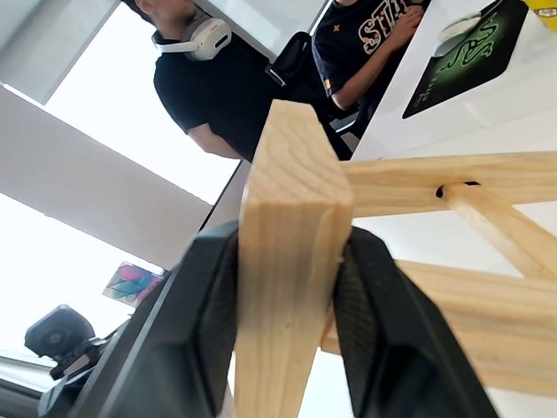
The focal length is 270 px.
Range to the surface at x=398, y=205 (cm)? 15.4 cm
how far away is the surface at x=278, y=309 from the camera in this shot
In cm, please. 8.4 cm
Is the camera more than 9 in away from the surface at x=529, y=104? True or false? True
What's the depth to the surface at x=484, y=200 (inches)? 5.6 in
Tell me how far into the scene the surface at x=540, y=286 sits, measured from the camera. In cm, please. 9.6 cm
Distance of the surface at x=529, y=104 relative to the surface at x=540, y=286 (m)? 0.414 m
